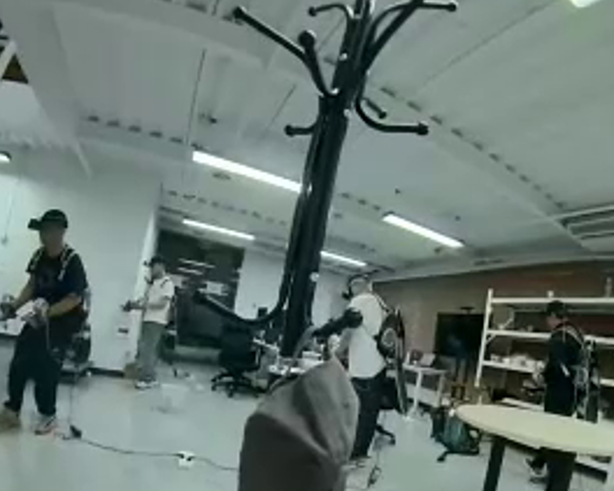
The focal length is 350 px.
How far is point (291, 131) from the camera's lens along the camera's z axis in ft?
2.022

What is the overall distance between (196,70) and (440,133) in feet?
6.458

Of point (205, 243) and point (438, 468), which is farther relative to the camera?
point (205, 243)

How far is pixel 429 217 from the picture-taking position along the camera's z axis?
4.445 m

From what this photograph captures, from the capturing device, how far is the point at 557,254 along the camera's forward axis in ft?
12.071

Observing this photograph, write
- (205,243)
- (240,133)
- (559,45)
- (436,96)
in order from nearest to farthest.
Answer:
(559,45)
(436,96)
(240,133)
(205,243)

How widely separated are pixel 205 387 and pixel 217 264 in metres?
1.754

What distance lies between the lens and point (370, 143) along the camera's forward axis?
3237mm

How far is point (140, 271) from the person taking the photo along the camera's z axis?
452.0 cm

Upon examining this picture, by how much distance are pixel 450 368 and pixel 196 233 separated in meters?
4.142

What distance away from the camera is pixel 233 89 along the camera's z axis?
9.565 feet

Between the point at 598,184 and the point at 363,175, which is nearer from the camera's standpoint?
the point at 598,184

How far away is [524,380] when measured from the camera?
3.470 meters

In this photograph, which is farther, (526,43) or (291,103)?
(291,103)

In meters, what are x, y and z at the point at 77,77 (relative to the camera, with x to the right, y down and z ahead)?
(-2.042, -1.564, 2.941)

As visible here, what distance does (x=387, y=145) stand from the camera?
3.209 meters

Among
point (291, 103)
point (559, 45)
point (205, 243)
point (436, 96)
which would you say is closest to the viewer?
point (559, 45)

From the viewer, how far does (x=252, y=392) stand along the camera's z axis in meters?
4.449

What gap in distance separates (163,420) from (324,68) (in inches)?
123.17

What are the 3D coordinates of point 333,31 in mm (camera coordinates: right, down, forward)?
(130, -1350, 2145)

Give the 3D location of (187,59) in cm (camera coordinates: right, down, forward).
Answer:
(-91.6, -142.7, 263.4)

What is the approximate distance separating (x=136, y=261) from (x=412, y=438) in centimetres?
403.0

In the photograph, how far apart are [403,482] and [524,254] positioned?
3.397m
